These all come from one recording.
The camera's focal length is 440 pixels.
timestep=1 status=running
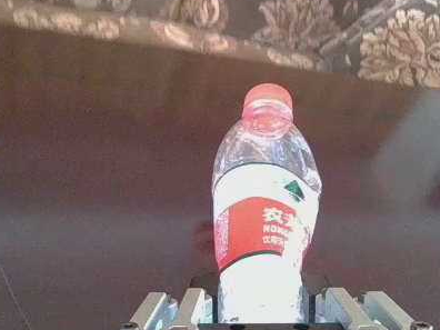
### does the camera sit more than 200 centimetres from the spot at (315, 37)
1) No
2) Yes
1

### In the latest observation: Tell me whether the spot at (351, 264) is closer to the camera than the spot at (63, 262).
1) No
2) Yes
1

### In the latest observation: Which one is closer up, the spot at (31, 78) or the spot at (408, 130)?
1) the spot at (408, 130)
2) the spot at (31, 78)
2

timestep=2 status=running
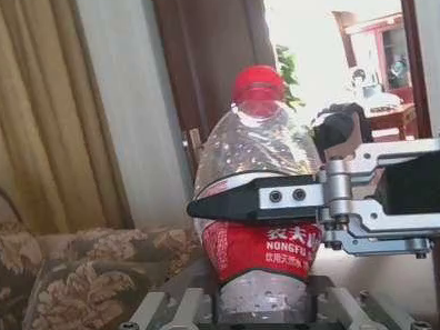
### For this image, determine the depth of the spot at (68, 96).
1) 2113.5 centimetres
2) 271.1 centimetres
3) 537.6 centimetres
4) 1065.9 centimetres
2

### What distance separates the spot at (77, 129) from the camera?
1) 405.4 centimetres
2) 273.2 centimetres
2

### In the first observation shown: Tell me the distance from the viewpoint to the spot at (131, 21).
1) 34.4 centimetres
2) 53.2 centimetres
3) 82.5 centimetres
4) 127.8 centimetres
4

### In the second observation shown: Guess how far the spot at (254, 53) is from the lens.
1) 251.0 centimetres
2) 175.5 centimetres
1

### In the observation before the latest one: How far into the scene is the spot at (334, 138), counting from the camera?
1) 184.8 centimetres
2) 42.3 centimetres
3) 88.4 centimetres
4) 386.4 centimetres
2

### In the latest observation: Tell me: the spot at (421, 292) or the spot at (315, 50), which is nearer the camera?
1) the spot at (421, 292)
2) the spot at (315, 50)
1

